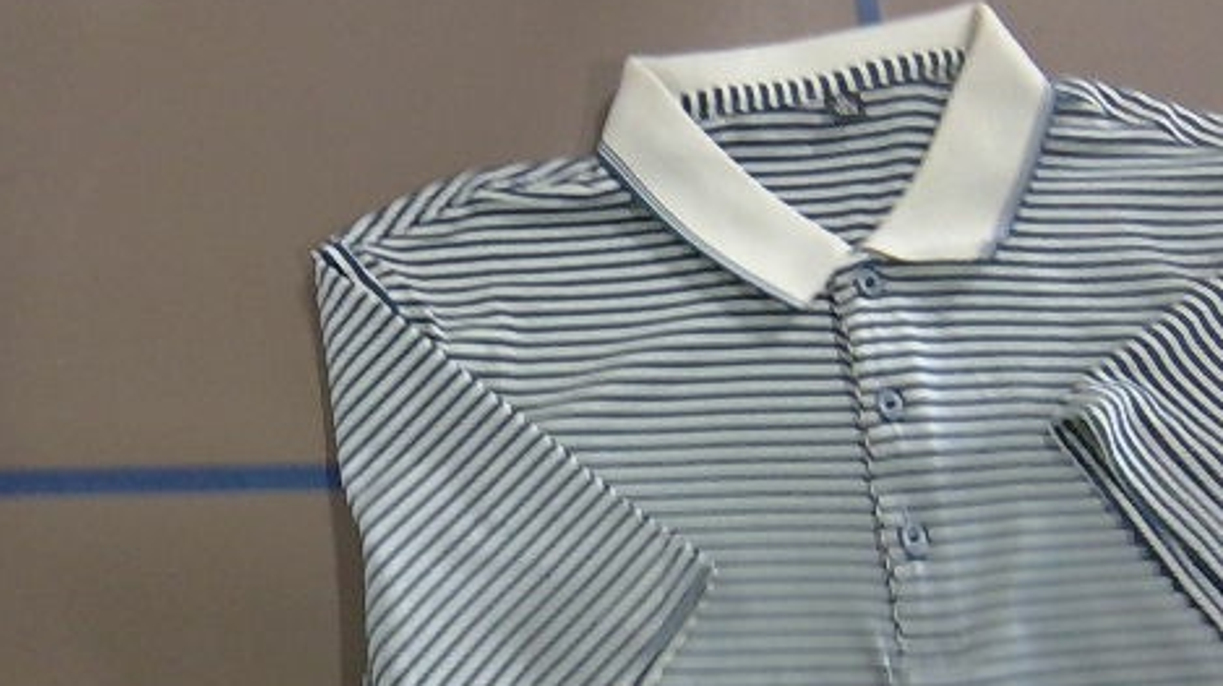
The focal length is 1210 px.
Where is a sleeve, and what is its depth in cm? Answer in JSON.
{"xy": [528, 603], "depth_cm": 43.8}
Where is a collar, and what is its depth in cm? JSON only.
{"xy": [958, 204], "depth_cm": 48.7}
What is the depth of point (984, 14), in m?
0.508
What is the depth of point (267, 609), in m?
0.437
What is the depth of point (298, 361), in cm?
46.1
